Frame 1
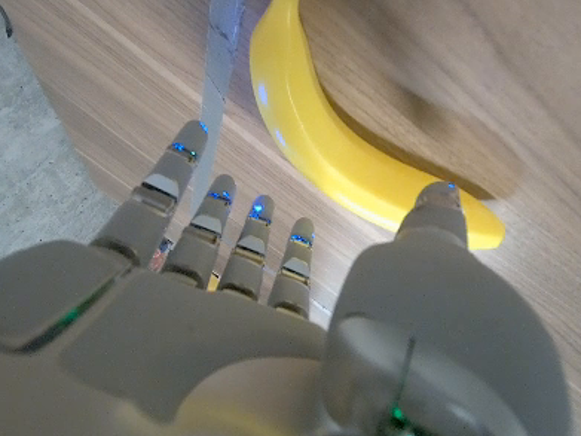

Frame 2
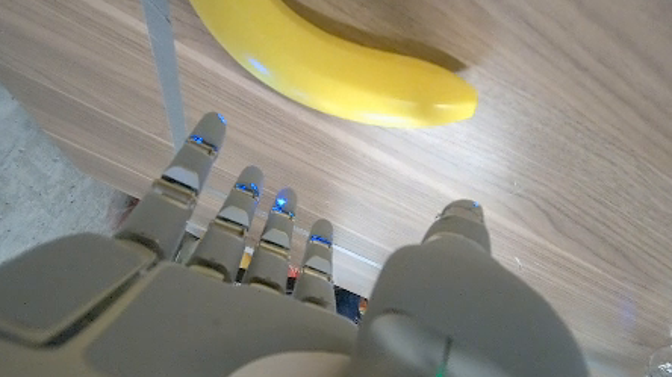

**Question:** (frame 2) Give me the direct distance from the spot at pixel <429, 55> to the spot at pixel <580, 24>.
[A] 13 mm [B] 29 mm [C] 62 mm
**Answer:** C

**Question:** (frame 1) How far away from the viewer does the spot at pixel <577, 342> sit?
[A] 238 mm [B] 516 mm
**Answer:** A

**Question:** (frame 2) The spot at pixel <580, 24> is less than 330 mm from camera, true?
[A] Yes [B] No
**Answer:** A

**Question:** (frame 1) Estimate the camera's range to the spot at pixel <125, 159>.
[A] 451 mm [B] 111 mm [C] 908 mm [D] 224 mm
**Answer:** A

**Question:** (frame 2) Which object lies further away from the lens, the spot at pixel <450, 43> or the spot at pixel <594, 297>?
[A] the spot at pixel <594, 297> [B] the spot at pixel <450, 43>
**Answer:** A

